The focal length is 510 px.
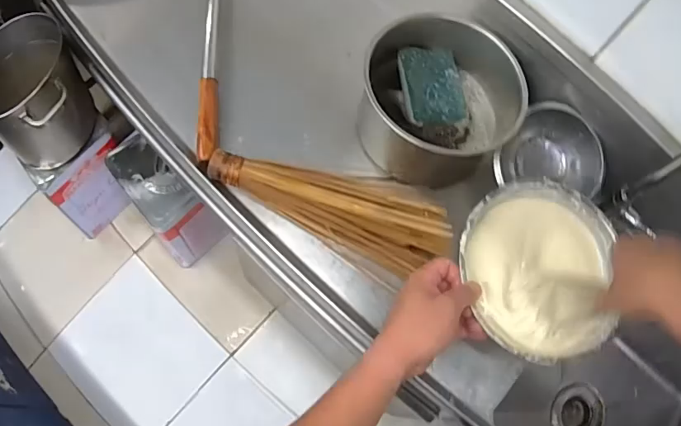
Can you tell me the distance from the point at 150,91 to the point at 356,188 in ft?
1.086

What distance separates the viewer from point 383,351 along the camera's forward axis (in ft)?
1.471

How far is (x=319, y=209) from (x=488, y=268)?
200 mm

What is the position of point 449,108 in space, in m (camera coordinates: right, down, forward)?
(0.134, -0.132, 0.617)

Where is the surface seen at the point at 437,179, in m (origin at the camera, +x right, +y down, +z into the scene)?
(0.120, -0.042, 0.623)

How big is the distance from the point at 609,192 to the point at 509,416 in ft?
1.407

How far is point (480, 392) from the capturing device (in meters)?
0.556

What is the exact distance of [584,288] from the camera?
0.568 meters

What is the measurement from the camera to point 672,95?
49.6 cm

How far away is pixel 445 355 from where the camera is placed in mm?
576

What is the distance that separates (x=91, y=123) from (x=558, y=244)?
3.337 ft

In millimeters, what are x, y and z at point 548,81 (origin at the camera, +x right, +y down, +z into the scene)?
(268, -174, 610)

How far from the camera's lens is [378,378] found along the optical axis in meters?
0.430

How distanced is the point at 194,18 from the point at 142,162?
0.436m

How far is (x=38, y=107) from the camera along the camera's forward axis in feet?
2.802

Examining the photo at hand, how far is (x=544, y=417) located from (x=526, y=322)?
0.401m

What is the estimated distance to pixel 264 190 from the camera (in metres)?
0.587

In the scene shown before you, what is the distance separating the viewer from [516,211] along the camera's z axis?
0.571 m
